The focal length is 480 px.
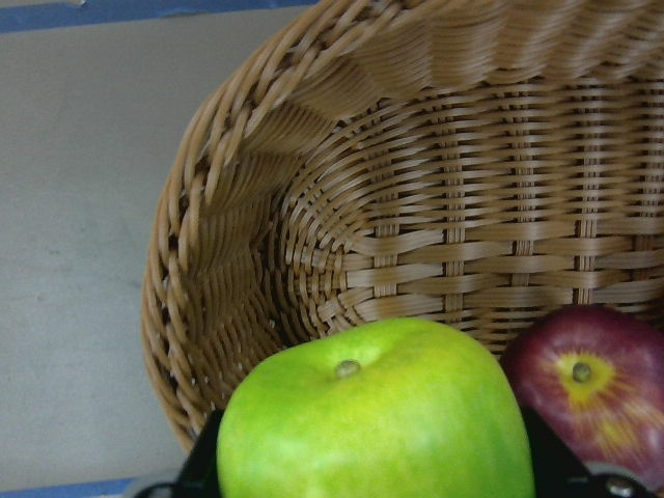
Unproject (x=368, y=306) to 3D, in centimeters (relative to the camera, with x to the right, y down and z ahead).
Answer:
(1.7, 2.8, 23.3)

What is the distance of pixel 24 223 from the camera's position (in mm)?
225

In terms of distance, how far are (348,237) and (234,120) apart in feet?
0.292

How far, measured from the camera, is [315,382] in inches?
5.23

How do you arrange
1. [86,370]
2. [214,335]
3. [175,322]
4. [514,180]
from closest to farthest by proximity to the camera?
[175,322] → [214,335] → [514,180] → [86,370]

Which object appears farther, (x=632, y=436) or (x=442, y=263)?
(x=442, y=263)

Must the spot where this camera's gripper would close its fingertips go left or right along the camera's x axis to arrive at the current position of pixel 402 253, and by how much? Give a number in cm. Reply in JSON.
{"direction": "right", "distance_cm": 2.0}

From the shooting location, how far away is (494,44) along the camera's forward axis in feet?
0.600

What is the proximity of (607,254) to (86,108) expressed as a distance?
253 mm

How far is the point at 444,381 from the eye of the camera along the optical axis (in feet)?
0.402

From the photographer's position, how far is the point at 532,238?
22.8 centimetres

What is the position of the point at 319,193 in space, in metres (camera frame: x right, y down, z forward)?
(-0.007, -0.025, 0.219)

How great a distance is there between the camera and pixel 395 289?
0.232 m

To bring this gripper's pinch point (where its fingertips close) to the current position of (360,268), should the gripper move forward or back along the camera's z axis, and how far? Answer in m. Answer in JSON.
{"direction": "forward", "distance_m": 0.069}

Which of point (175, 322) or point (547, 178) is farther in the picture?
point (547, 178)

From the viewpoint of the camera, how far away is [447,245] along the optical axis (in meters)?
0.227

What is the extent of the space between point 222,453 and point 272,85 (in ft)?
0.351

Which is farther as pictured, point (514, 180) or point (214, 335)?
point (514, 180)

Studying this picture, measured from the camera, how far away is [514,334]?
0.242 metres

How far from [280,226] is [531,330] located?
0.120 m

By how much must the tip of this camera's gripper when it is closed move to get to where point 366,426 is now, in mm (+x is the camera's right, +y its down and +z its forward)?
(-4, -16, -46)

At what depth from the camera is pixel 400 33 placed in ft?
0.519

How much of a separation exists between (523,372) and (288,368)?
0.111 meters

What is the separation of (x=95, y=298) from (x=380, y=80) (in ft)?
0.555

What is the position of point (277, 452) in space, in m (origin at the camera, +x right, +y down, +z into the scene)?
(-0.014, 0.049, 0.116)

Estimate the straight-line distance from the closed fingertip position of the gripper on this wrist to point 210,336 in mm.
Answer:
70

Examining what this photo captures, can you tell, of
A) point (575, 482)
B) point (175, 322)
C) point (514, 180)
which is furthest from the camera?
point (514, 180)
